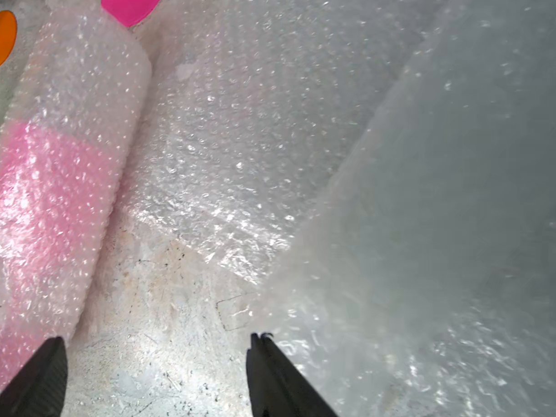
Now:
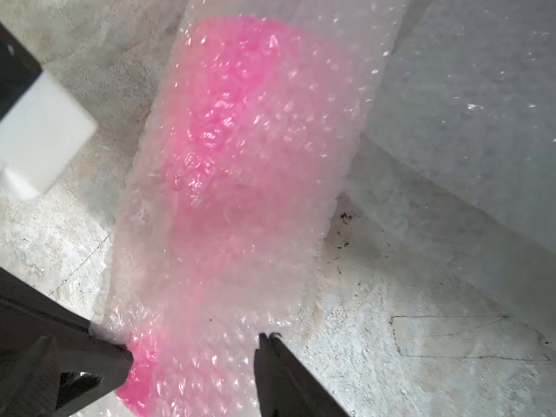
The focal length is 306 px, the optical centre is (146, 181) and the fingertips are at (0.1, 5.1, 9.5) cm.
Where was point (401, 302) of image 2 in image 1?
[220, 290]
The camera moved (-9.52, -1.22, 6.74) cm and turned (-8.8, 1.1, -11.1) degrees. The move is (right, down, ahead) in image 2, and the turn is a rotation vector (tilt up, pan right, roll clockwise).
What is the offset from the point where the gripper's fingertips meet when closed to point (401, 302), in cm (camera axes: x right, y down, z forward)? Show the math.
In image 1: (220, 290)
Lens distortion: small
Without the rotation = (220, 290) rotated by (8.8, -1.1, 11.1) degrees = (194, 250)
Shift in x = 194 - 401 = -207 px
Pixels from centre = 194 - 146 = 48 px
Depth = (focal length * move right - pixels from centre * move ahead) / shift = (306 * (-9.52) - 48 * 6.74) / (-207) = (-2913.12 - 323.52) / (-207) = -3236.64 / (-207) = 15.6 cm
Right of the camera ≈ 13.0 cm
Down from the camera ≈ 5.8 cm
From the fingertips = (right, down, depth) - fingertips = (13.0, 5.8, 15.6) - (0.1, 5.1, 9.5) = (12.9, 0.7, 6.1) cm
Between the fingers? no
